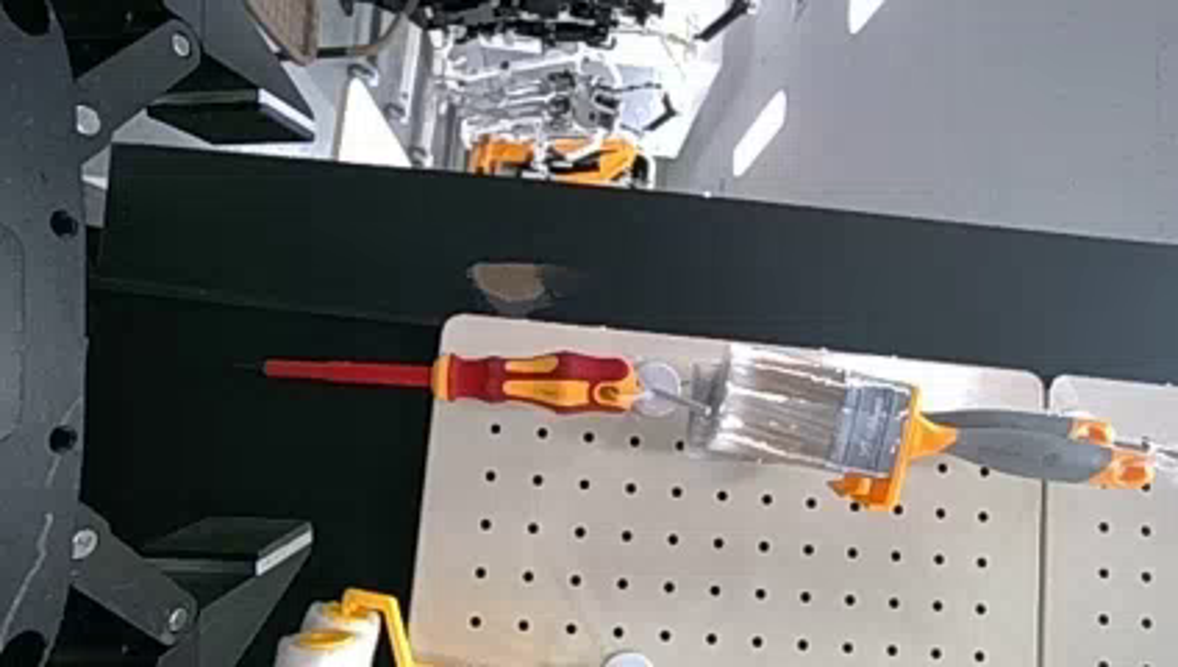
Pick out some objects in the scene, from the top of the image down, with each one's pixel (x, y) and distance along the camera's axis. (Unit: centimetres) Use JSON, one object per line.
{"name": "red yellow screwdriver", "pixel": [565, 382], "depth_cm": 29.5}
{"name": "beige pegboard", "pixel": [548, 540], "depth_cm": 37.2}
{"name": "beige pegboard", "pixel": [1109, 557], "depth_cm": 39.3}

